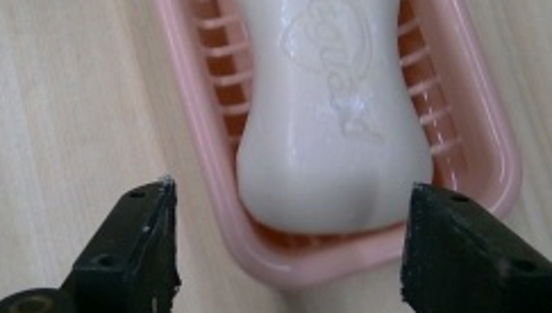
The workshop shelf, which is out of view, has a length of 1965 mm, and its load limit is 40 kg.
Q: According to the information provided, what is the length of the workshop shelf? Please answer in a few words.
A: 1965 mm
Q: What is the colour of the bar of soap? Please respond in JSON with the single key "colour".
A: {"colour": "white"}
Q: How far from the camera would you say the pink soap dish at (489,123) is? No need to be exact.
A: Somewhere near 6 in.
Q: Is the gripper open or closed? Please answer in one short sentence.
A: The gripper is open.
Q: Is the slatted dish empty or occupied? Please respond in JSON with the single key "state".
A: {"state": "occupied"}
